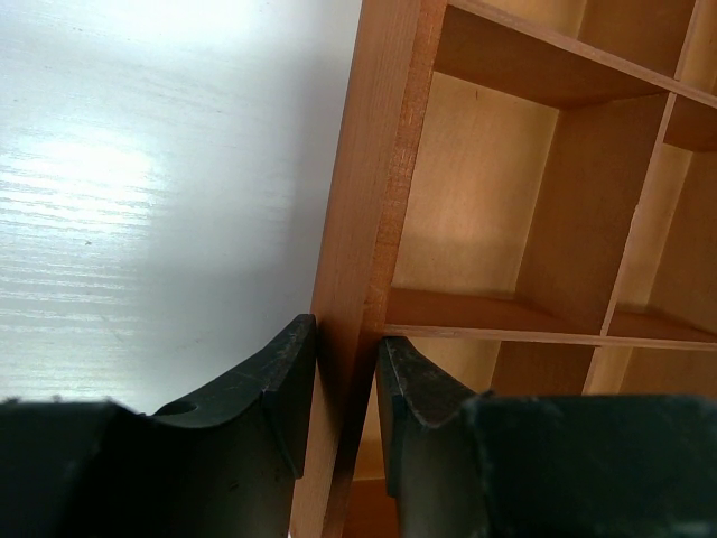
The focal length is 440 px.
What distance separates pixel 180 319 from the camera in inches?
5.67

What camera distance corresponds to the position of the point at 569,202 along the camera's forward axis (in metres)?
0.161

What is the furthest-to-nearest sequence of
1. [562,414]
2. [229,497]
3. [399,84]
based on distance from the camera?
1. [399,84]
2. [229,497]
3. [562,414]

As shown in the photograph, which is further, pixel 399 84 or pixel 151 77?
pixel 151 77

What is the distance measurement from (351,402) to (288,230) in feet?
0.208

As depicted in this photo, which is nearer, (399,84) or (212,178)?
(399,84)

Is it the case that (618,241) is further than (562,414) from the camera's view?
Yes

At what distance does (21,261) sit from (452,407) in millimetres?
127

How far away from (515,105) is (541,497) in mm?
161

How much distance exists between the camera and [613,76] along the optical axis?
129 millimetres

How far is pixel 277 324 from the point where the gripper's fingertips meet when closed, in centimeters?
2.6

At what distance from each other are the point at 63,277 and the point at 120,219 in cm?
2.4

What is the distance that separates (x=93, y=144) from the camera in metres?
0.125

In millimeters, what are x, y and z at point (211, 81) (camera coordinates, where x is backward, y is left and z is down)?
(-131, 45, -59)

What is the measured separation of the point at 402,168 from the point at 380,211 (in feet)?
0.037

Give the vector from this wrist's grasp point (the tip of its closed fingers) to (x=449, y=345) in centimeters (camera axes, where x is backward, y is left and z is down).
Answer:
(-2.9, -4.2, 1.2)

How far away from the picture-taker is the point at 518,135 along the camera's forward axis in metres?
0.167

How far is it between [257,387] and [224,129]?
3.42 inches

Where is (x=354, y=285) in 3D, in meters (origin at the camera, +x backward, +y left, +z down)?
(-0.117, 0.002, 0.003)

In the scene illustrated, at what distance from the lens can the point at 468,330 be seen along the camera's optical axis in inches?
5.21

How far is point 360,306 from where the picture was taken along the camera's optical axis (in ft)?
0.369

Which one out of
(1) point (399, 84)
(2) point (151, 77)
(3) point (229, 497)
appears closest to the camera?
(3) point (229, 497)

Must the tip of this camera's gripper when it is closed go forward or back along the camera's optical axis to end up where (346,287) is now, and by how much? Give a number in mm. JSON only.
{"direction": "back", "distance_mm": 27}

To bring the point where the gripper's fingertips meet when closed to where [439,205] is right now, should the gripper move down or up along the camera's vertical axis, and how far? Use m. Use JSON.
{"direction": "up", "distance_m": 0.042}

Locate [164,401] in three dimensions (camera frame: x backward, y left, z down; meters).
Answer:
(-0.148, 0.067, 0.043)

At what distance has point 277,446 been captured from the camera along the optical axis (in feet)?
0.270

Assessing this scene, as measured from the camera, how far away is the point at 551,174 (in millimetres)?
170
